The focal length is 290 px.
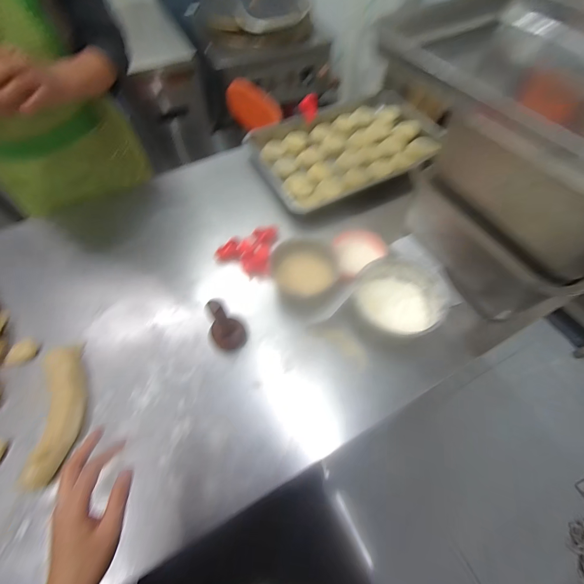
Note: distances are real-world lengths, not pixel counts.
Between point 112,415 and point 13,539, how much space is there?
184mm

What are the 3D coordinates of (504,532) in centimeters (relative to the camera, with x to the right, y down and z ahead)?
(81.1, 91.7, 109.6)

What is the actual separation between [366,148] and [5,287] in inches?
36.79

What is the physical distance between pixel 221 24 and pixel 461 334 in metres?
1.642

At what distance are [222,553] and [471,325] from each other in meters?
0.586

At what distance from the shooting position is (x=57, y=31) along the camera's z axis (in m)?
0.555

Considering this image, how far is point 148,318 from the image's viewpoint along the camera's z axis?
577 mm

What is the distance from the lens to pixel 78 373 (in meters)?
0.511

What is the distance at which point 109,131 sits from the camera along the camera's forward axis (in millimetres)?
742

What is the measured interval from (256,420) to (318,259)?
313 millimetres

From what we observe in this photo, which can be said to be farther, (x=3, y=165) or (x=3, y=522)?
(x=3, y=165)

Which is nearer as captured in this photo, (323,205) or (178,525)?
(178,525)

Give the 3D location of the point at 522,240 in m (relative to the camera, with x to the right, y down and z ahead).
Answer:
(0.364, -0.081, 0.453)

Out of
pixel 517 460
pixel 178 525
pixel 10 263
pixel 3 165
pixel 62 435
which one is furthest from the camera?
pixel 517 460

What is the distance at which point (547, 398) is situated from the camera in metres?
1.242

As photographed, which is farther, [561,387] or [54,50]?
[561,387]

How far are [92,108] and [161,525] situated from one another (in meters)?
0.874

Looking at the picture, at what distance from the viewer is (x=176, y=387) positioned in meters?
0.502

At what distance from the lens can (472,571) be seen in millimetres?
1064

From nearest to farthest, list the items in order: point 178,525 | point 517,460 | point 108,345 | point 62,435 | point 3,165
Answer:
point 178,525 < point 62,435 < point 108,345 < point 3,165 < point 517,460

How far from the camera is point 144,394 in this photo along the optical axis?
50.1cm

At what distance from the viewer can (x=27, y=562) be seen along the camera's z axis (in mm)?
396

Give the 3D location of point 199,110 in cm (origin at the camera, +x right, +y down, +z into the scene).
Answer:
(-44.6, -87.8, 139.2)
